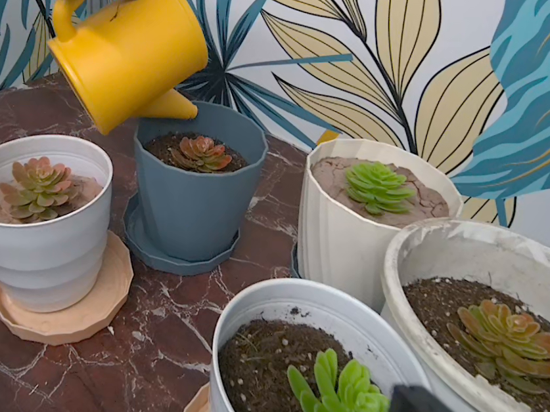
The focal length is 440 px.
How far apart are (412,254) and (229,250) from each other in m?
0.192

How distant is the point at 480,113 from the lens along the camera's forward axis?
23.82 inches

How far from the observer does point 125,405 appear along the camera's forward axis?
354mm

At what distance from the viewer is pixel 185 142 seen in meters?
0.453

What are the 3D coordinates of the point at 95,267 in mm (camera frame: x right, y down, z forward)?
(-162, 52, 381)

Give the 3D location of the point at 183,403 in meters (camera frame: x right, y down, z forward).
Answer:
(-0.078, 0.149, 0.370)

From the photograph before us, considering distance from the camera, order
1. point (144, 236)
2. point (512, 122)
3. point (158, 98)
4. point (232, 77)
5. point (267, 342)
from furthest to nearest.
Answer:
point (232, 77) > point (512, 122) > point (144, 236) > point (158, 98) > point (267, 342)

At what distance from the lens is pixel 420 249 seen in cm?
37.9

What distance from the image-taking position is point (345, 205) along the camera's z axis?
17.07 inches

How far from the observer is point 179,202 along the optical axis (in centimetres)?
40.8

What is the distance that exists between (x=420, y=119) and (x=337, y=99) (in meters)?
0.113

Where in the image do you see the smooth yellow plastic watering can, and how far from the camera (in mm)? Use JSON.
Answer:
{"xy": [129, 55], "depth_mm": 324}

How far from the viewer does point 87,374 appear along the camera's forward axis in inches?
14.30

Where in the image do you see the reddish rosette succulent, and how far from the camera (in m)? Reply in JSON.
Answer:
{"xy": [198, 153], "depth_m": 0.445}

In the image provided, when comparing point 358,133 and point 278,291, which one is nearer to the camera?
point 278,291

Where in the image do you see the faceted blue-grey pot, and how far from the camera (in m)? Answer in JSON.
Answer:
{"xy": [198, 206], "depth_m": 0.412}

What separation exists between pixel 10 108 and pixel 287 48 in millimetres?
448

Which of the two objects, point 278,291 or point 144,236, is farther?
point 144,236

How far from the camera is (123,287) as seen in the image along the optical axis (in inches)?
16.63

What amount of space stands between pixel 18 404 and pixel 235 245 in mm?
263
